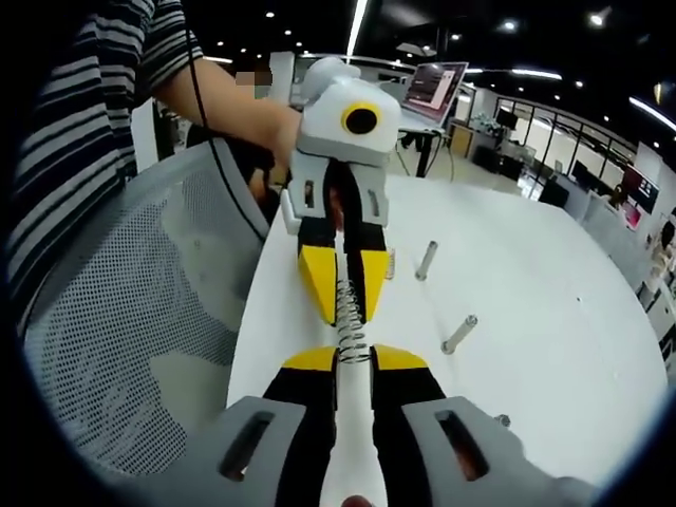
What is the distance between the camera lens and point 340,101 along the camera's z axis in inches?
4.99

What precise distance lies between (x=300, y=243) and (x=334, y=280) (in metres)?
0.032

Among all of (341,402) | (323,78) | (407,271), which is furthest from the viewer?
(407,271)

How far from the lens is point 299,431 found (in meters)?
0.044

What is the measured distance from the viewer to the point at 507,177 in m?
3.853

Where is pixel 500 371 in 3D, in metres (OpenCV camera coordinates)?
(0.173, 0.136, 0.180)

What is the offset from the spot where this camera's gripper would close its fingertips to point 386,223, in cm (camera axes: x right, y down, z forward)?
(2.6, -8.2, 4.1)

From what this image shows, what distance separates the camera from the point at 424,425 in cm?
4.4

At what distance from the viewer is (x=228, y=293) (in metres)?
0.252

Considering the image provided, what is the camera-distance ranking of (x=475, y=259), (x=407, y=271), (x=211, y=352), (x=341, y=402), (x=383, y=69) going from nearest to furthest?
(x=341, y=402) < (x=211, y=352) < (x=407, y=271) < (x=475, y=259) < (x=383, y=69)

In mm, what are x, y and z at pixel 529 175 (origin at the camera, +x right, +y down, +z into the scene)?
(4368, -1785, 3777)

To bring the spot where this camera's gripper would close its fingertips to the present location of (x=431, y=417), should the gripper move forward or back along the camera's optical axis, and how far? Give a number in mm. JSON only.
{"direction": "back", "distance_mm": 79}

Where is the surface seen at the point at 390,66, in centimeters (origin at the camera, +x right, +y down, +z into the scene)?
(114.4, -484.2, 429.7)

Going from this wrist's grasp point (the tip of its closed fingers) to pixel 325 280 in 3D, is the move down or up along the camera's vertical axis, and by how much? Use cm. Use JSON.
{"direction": "up", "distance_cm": 4.4}

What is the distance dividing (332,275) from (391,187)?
45.6 centimetres

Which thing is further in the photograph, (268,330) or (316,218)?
(268,330)

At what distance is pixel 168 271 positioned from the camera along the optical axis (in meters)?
0.178

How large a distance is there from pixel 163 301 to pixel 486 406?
1.127 feet

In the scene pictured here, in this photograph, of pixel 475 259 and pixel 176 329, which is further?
pixel 475 259

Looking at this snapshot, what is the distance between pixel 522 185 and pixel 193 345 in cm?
563.8

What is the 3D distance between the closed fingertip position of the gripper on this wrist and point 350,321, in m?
0.020

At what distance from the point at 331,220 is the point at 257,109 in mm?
181

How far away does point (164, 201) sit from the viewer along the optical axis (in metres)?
0.180

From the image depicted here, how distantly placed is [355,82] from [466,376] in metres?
0.282

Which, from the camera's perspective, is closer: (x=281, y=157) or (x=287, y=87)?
(x=281, y=157)

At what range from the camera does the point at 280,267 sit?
291 mm

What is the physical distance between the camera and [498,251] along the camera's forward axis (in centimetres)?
36.2
